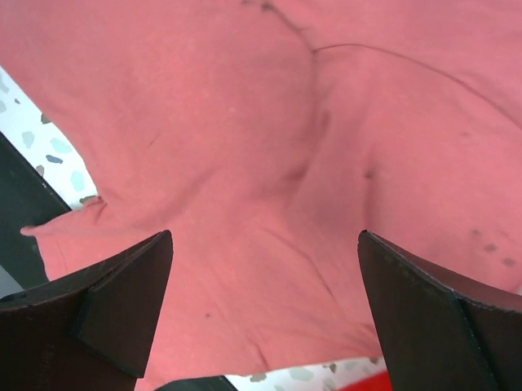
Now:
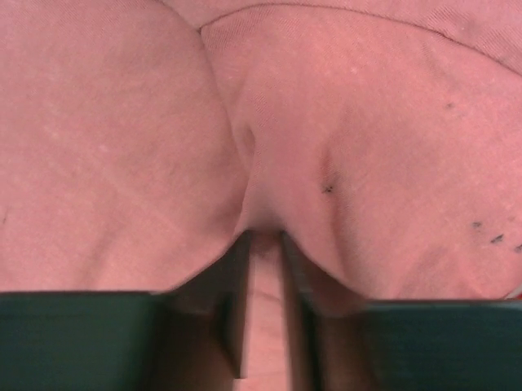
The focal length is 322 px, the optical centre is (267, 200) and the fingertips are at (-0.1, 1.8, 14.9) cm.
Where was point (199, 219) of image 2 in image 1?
[274, 173]
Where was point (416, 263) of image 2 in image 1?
[423, 253]
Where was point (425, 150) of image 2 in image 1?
[443, 163]
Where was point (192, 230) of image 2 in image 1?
[267, 180]
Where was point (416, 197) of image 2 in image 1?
[431, 198]
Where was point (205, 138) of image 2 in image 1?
[296, 118]
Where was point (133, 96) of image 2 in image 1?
[262, 82]
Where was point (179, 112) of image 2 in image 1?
[287, 98]
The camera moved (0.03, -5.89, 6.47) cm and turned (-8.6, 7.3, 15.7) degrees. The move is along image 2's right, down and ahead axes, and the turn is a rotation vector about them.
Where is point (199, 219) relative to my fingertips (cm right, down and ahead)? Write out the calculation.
Match in image 1: (274, 173)
Lens distortion: small
With the camera's turn undone = (274, 173) rotated by (8.6, -7.3, -15.7) degrees = (218, 128)
Shift in y = 128 - 219 = -91 px
Pixels from centre = 128 - 200 = -72 px
Depth = (focal length * move down - pixels from centre * move ahead) / shift = (322 * (-5.89) - (-72) * 6.47) / (-91) = (-1896.58 - (-465.84)) / (-91) = -1430.74 / (-91) = 15.7 cm
Right of the camera = (x - centre x) * depth / focal length = (199 - 267) * 15.7 / 322 = -3.3 cm
Down from the camera = (y - centre y) * depth / focal length = (219 - 200) * 15.7 / 322 = 0.9 cm
From the fingertips = (right, down, depth) - fingertips = (-3.3, 0.9, 15.7) - (-0.1, 1.8, 14.9) = (-3.2, -0.9, 0.8) cm
Between the fingers? maybe
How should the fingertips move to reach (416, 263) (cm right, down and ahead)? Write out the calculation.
Match in image 1: (423, 253)
Lens distortion: small
With the camera's turn undone = (423, 253) rotated by (8.6, -7.3, -15.7) degrees = (376, 167)
Shift in y = 167 - 263 = -96 px
Pixels from centre = 167 - 200 = -33 px
Depth = (focal length * move down - pixels from centre * move ahead) / shift = (322 * (-5.89) - (-33) * 6.47) / (-96) = (-1896.58 - (-213.51)) / (-96) = -1683.07 / (-96) = 17.5 cm
Right of the camera = (x - centre x) * depth / focal length = (416 - 267) * 17.5 / 322 = 8.1 cm
Down from the camera = (y - centre y) * depth / focal length = (263 - 200) * 17.5 / 322 = 3.4 cm
From the fingertips = (right, down, depth) - fingertips = (8.1, 3.4, 17.5) - (-0.1, 1.8, 14.9) = (8.2, 1.6, 2.6) cm
Between the fingers? no
